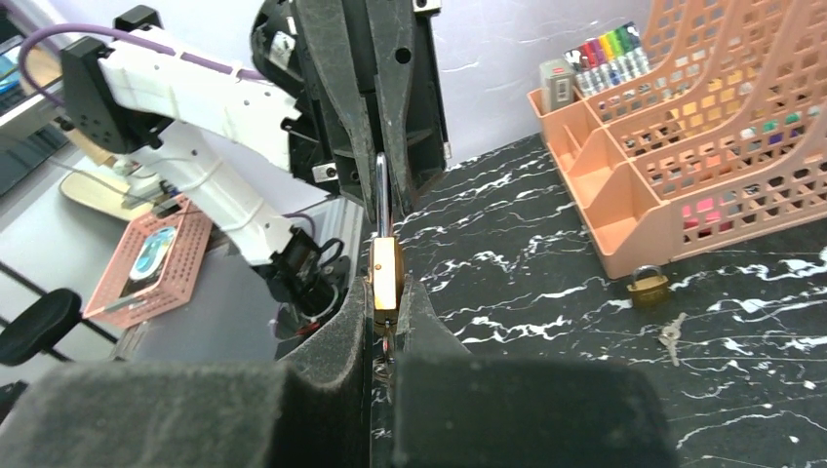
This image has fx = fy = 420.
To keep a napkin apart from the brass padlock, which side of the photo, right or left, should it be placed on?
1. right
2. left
2. left
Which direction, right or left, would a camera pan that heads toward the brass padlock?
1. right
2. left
1. right
